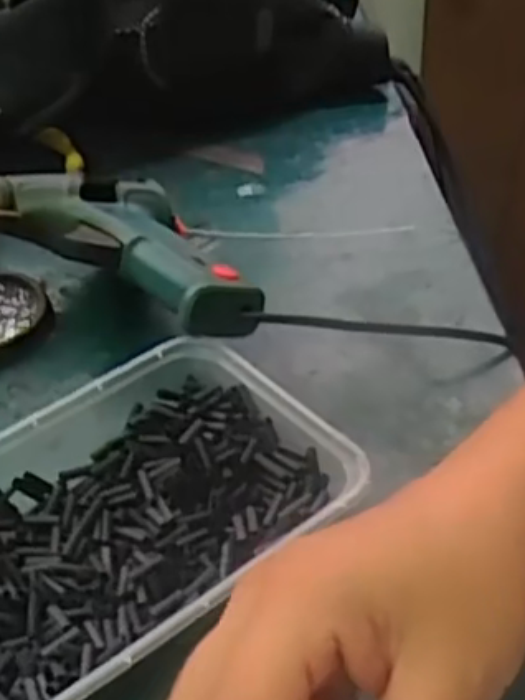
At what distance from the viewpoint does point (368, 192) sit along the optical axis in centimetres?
54.1

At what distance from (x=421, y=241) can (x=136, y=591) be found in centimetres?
26.4

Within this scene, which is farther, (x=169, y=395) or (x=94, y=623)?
(x=169, y=395)

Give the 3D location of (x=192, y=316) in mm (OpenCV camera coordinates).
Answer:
(-30, -14, 394)

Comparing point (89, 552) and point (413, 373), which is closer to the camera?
point (89, 552)

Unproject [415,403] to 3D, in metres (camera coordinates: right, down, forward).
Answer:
(0.068, 0.024, 0.418)

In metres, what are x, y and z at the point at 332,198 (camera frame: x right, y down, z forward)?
(0.040, -0.086, 0.531)

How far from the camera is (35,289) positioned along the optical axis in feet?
1.56

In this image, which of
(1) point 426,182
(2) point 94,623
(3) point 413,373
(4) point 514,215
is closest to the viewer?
(2) point 94,623

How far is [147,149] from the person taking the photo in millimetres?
586

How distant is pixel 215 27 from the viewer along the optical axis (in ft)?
1.85

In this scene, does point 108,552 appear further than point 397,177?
No

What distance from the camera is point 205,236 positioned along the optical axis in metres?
0.50

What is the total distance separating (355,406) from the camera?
1.374 ft

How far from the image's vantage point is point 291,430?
0.36 meters

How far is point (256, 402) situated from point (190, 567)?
7.1 centimetres

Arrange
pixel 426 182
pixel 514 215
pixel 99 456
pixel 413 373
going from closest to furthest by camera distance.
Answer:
pixel 99 456
pixel 413 373
pixel 426 182
pixel 514 215

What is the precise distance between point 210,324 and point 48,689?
0.17 meters

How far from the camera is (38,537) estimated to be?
35.4cm

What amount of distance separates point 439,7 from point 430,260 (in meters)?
0.39

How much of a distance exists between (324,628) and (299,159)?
0.39m

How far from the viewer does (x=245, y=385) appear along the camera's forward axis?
37.6cm

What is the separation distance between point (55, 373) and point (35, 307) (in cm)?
4.6
